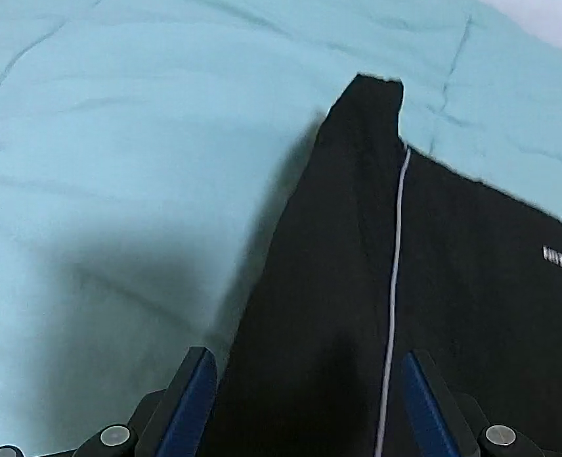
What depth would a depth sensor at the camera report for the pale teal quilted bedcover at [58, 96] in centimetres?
about 23.8 cm

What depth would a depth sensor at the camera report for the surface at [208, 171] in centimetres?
about 24.6 cm

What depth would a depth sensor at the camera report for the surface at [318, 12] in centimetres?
about 37.4 cm

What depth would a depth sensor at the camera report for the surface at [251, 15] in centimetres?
about 33.7 cm

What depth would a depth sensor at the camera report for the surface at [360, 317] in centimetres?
about 16.8 cm

